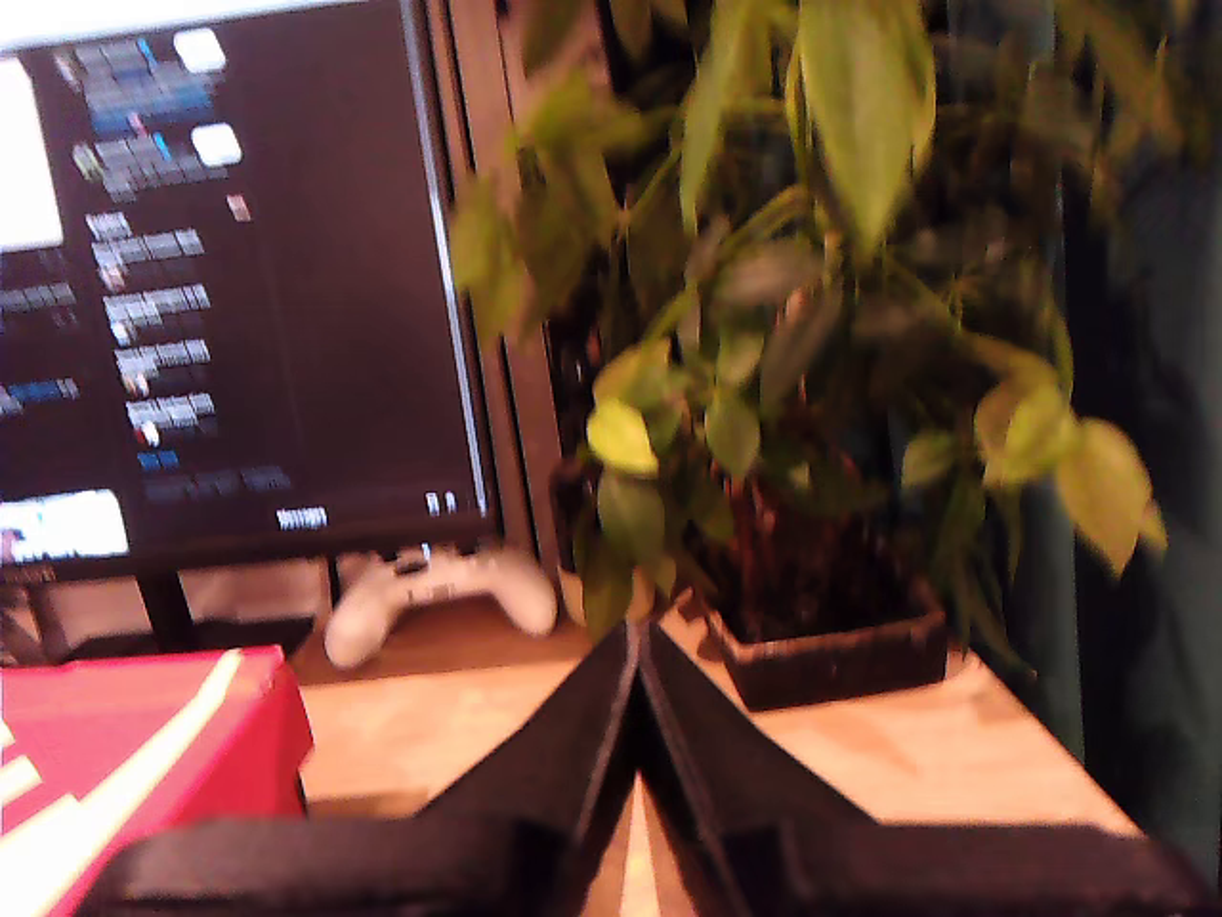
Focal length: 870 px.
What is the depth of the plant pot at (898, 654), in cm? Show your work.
Actual size ≈ 12.2 cm
Opposite edges: (724, 659), (946, 631)
Size in the image = sqrt((946 - 724)^2 + (659 - 631)^2) = 224 px
Depth = focal length * actual size / size in the image = 870 * 12.2 / 224 = 47.4 cm
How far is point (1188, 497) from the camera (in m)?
0.571
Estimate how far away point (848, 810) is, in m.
0.079
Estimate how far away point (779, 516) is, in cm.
53.1
